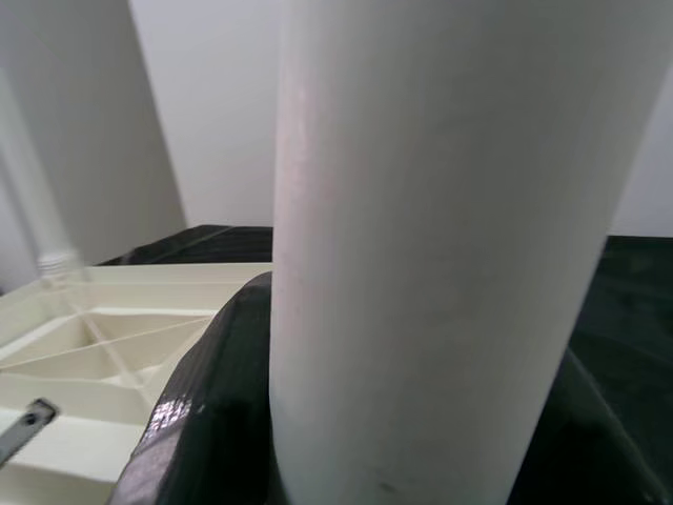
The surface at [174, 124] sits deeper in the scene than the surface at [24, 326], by 13 inches.
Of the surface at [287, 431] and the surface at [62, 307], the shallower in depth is the surface at [287, 431].
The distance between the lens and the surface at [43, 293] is 20 inches.
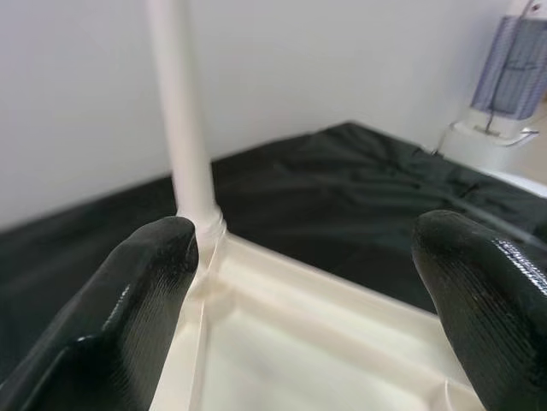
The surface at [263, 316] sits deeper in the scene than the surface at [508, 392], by 10 inches.
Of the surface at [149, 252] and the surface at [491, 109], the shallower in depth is the surface at [149, 252].
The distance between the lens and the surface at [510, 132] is 41 inches.
